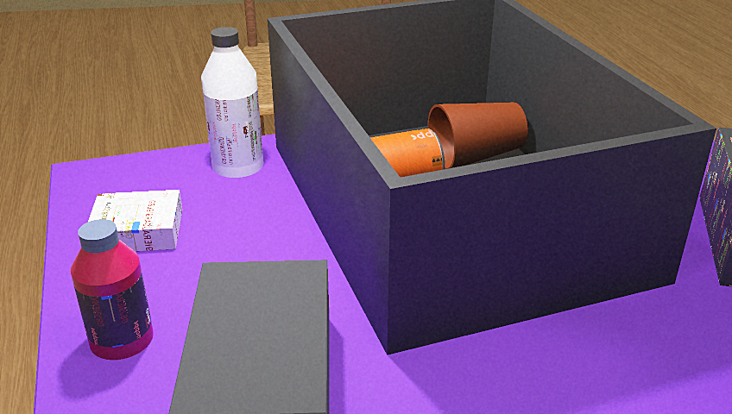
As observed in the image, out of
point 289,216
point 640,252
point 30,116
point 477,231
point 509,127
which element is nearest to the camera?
point 477,231

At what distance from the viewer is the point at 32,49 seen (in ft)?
11.29

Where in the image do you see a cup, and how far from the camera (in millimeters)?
(477, 130), 909 millimeters

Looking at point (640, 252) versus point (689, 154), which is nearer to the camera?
point (689, 154)

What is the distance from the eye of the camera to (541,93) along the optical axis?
918 millimetres

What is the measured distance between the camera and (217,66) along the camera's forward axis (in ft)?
2.88

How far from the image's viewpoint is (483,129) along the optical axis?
91.2 cm

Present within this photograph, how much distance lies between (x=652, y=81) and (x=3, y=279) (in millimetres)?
2456

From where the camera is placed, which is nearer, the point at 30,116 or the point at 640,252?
the point at 640,252

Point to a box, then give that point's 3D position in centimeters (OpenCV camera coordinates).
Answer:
(142,217), at (-23.1, 1.1, 81.9)

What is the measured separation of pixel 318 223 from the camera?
0.85 meters

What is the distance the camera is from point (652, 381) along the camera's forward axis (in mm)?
660

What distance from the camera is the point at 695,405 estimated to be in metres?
0.64

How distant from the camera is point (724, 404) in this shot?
63.9cm

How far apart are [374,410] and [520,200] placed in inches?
8.16

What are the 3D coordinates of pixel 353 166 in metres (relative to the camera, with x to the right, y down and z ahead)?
(-0.011, -0.035, 0.680)

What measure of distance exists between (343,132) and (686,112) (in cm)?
30.7

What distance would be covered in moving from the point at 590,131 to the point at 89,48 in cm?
304.9

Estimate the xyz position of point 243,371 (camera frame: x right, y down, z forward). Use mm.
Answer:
(-89, 120, 574)
